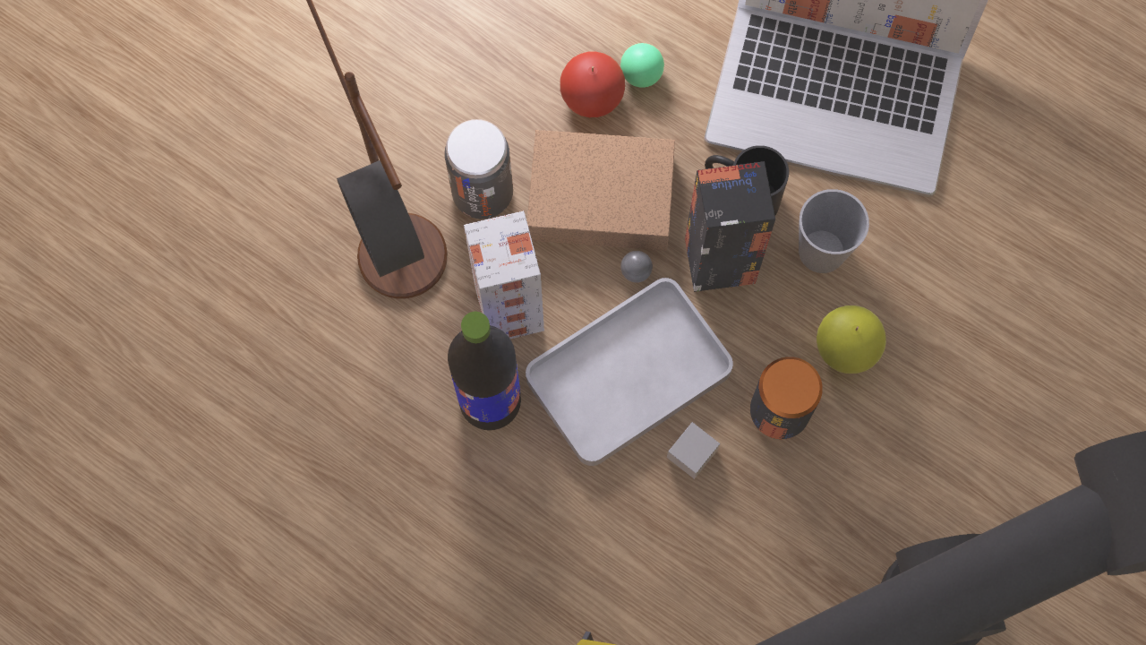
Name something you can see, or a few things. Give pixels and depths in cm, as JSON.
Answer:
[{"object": "jar", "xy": [479, 168], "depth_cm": 192.3}, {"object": "block", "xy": [693, 450], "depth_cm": 193.0}]

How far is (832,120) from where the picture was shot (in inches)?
82.06

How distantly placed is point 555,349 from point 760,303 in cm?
26.6

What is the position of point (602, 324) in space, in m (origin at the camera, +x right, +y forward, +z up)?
(0.037, 2.009, -0.003)

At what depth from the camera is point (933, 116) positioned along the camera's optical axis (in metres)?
2.084

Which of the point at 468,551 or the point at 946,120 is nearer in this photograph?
the point at 468,551

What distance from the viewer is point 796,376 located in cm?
187.6

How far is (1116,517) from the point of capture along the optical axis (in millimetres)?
1391

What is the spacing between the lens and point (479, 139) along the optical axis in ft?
6.350

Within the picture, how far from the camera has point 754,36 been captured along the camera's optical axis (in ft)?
6.958

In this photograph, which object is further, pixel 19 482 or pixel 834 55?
pixel 834 55

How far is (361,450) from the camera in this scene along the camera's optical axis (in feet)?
6.443

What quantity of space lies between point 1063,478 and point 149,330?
113.5cm

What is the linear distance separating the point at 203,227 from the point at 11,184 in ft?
0.847

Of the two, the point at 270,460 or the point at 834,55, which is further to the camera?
the point at 834,55

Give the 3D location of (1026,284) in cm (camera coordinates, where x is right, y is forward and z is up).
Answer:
(56.9, 202.7, 4.8)

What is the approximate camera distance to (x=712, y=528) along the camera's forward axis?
193.3 cm

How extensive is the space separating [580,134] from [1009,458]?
661mm
